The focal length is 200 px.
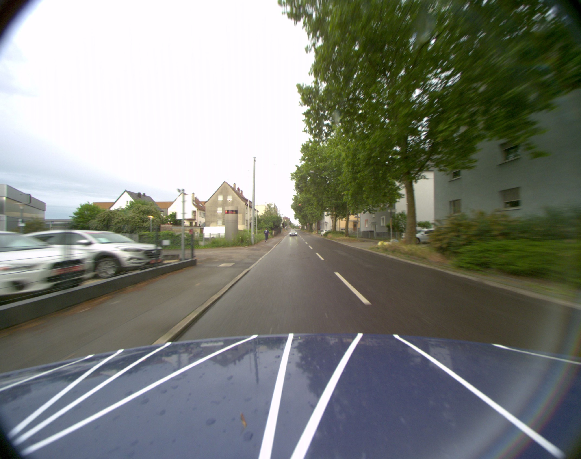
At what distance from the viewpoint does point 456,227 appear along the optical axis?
22.8 ft

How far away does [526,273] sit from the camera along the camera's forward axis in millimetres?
4609

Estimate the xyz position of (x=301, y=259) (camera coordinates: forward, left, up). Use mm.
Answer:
(11374, -552, -1542)

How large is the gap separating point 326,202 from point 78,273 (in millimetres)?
29184

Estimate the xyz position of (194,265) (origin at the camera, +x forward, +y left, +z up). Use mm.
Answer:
(8705, 4149, -1415)

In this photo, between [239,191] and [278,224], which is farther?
[239,191]

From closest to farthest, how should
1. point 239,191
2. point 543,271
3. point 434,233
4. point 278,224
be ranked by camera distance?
point 543,271, point 434,233, point 278,224, point 239,191

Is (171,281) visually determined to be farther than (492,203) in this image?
No

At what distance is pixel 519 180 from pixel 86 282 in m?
18.0

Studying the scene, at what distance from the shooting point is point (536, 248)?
4.98 metres

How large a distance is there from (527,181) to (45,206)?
7716 cm

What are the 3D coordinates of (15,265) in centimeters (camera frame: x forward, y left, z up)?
(399, 540, -65)

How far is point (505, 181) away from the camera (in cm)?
1119

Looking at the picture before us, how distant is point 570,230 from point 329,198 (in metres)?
23.9

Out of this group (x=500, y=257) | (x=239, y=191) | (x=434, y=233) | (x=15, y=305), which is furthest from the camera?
(x=239, y=191)

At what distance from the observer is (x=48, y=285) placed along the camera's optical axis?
4.07 meters

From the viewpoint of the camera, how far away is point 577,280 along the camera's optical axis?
3.94 m

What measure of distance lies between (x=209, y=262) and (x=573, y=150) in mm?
16711

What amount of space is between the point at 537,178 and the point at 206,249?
2137 cm

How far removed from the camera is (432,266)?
782 centimetres

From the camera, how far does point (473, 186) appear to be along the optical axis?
13.2 m

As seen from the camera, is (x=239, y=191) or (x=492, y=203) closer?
(x=492, y=203)

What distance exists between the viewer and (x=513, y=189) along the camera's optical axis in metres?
10.8
